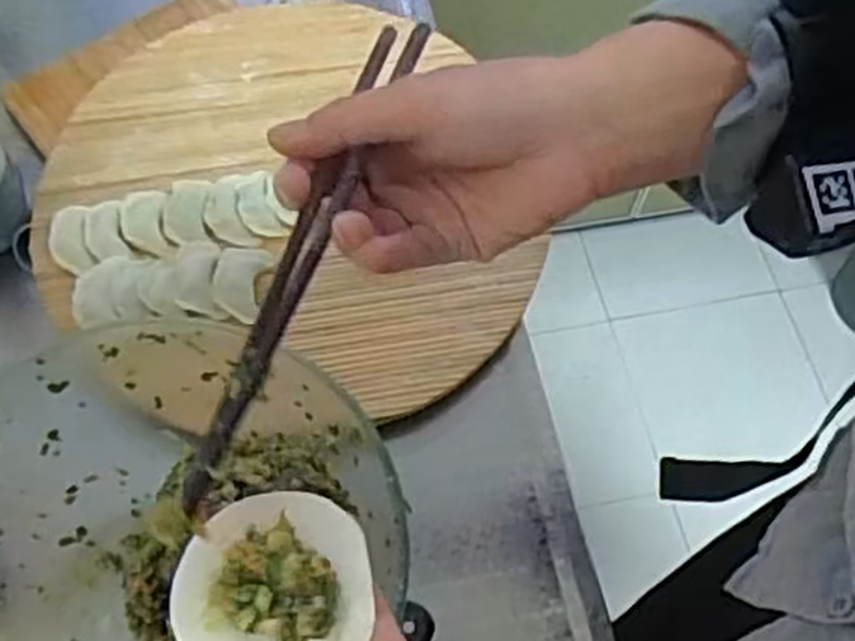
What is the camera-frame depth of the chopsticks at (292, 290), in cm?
34.6
